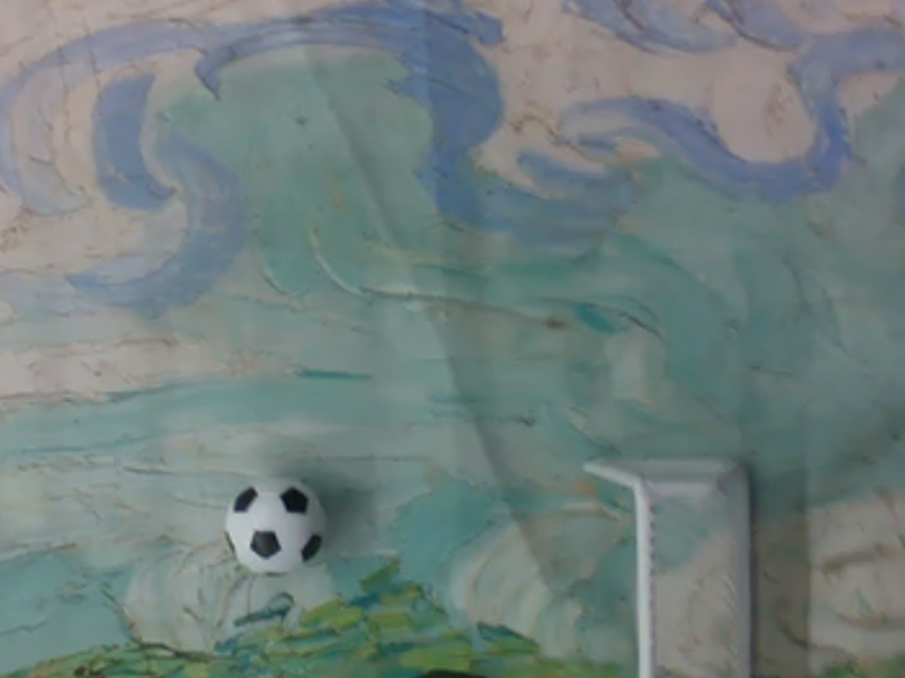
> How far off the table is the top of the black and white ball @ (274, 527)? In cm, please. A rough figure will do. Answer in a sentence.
Its top is 3 cm up.
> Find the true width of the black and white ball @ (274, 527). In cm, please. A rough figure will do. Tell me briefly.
About 3 cm.
